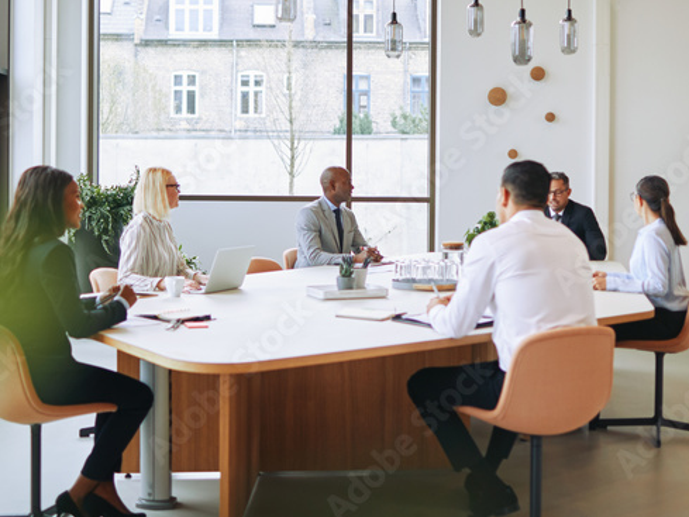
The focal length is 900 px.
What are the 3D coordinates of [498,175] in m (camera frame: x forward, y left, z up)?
(7.58, -1.27, 0.70)

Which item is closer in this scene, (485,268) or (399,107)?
(485,268)

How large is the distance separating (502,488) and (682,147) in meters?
4.90

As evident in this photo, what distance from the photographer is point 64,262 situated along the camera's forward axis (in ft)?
10.2

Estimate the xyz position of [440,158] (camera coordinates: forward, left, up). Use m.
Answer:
(7.62, -0.80, 0.85)

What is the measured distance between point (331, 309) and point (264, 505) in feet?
2.78

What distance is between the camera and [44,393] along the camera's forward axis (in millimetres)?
3149

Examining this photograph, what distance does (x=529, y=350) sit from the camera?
119 inches

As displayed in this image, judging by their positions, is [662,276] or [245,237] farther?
[245,237]

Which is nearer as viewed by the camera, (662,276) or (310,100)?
(662,276)

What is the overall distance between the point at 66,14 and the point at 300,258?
3.50m

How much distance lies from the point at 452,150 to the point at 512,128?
0.52m

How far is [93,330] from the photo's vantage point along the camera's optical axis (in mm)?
3208

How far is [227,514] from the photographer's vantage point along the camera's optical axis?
10.4ft

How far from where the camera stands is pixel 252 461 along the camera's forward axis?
3858 mm

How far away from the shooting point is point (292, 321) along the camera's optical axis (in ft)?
11.7

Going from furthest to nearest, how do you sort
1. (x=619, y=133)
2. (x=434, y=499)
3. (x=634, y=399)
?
1. (x=619, y=133)
2. (x=634, y=399)
3. (x=434, y=499)

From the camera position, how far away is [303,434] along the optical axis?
162 inches

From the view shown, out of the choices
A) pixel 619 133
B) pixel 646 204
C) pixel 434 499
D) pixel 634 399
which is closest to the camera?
pixel 434 499

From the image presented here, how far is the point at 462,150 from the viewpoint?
7.61 meters

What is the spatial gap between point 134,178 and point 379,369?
4.06 meters

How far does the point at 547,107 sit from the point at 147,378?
16.6 ft

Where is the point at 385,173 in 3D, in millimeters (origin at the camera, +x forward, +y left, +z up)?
(7797, -348, 734)
